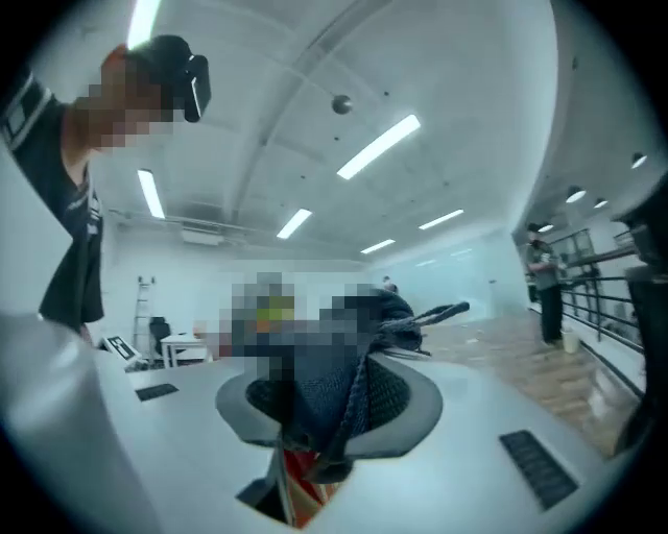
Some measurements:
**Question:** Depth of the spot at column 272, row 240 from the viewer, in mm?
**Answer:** approx. 4404 millimetres

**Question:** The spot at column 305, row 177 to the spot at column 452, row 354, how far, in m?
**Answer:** approx. 4.35 metres

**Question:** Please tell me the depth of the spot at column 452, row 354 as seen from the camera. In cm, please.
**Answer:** approx. 212 centimetres

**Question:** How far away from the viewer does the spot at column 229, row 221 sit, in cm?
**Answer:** approx. 347 centimetres

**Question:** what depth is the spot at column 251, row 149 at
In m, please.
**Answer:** approx. 2.02 metres

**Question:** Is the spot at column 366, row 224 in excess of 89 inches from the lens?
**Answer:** yep

